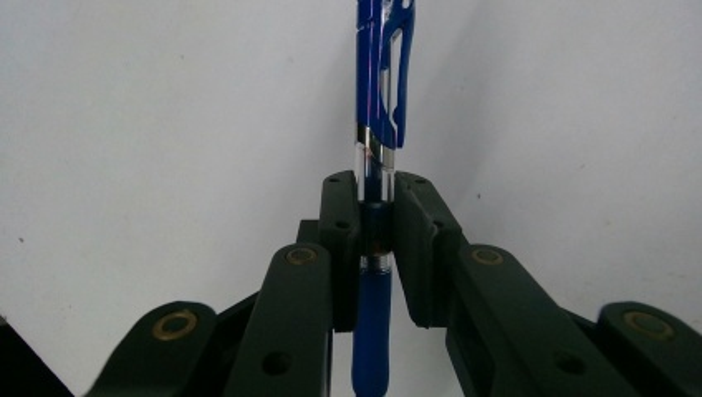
in the picture how much farther away pixel (24, 338) is than the blue pen at pixel (376, 100)
Give it in centimeters.
approximately 15cm

Is pixel (681, 260) nearer to the camera than pixel (413, 293), or the other way round?
pixel (413, 293)

Along the viewing direction, how far away is pixel (442, 272)? Give it in centimeters.
approximately 8cm

distance camera pixel (310, 252)
Give it in centimeters.
approximately 8cm

